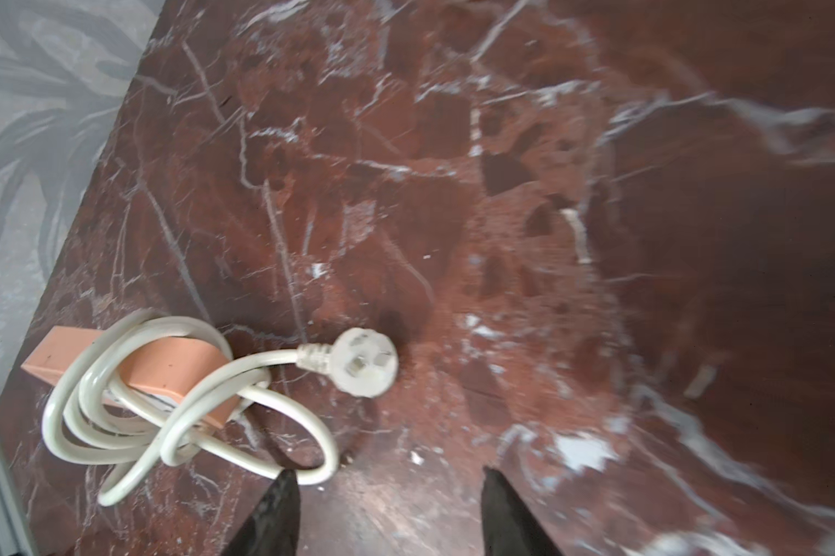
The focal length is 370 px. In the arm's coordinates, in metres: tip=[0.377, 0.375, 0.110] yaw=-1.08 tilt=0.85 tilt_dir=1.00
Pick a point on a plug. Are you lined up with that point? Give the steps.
Plug: pixel (364, 361)
Where the gripper would land if lowered straight down: (486, 435)
Gap right in the picture ≈ -0.053 m
Gap up in the picture ≈ 0.032 m
Picture right, in the arm's axes = (cos(yaw), sin(yaw)) = (cos(-1.08), sin(-1.08)) = (0.471, -0.882)
Picture up, in the arm's axes = (-sin(yaw), cos(yaw)) = (0.882, 0.471)
Move = gap right × picture right + gap up × picture up = -0.053 × (0.471, -0.882) + 0.032 × (0.882, 0.471) = (0.003, 0.062) m
New position = tip + move = (0.377, 0.375) + (0.003, 0.062) = (0.380, 0.437) m
Distance to move = √(0.003² + 0.062²) = 0.062 m
Lined up (within 0.02 m)? 0.062 ≥ 0.02, so no
